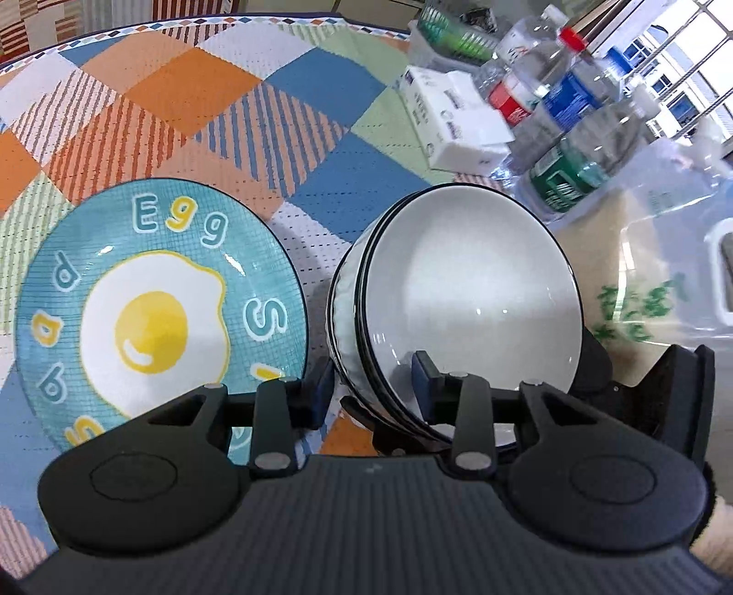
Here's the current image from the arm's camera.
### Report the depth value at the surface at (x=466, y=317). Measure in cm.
17.1 cm

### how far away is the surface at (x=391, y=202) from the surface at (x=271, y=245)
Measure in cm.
14.8 cm

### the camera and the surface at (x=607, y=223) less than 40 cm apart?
yes

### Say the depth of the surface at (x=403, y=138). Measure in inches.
14.3 in

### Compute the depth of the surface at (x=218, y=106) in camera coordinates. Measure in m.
0.294 m

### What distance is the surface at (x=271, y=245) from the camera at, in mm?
211 mm

